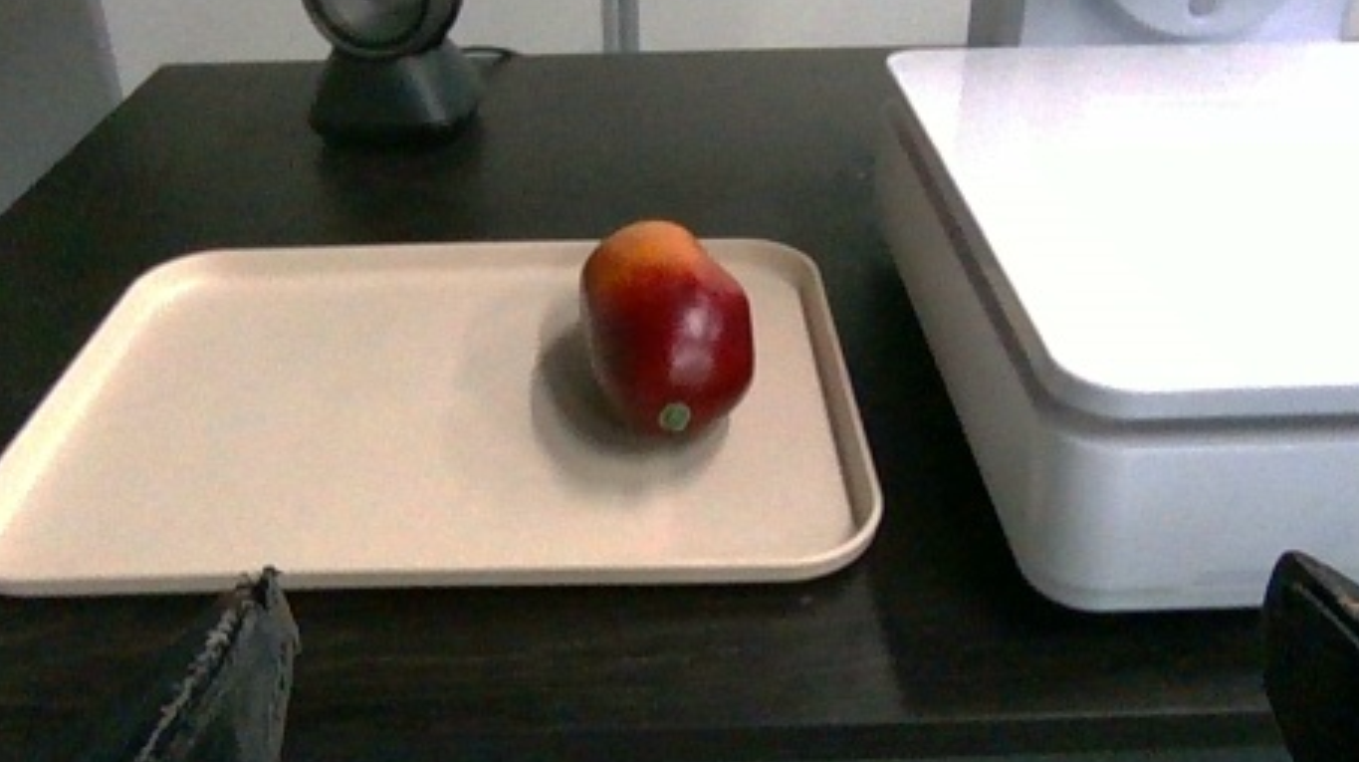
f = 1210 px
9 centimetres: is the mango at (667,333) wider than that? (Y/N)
N.
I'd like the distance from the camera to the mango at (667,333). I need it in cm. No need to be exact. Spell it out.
Forty-two centimetres.
